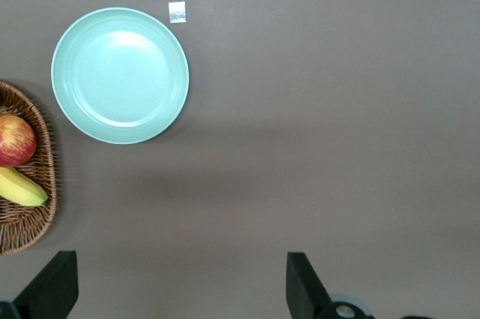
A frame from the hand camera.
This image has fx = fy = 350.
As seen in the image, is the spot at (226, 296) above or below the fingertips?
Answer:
Below.
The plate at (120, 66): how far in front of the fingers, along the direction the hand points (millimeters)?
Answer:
About 377 millimeters.
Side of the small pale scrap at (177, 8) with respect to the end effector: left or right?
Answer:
Left.
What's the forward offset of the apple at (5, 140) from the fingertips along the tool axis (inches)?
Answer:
About 12.3 inches.
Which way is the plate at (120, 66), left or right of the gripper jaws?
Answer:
Left.
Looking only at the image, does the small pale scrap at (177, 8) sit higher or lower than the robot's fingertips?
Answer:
Higher.
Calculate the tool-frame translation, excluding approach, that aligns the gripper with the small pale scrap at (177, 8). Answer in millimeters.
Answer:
32 millimeters left, 204 millimeters up.
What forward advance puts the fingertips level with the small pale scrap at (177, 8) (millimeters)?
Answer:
About 375 millimeters.
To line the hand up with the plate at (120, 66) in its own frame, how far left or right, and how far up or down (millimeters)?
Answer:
117 millimeters left, 118 millimeters up.
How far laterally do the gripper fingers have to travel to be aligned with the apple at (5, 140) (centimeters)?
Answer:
26.1 centimeters left.
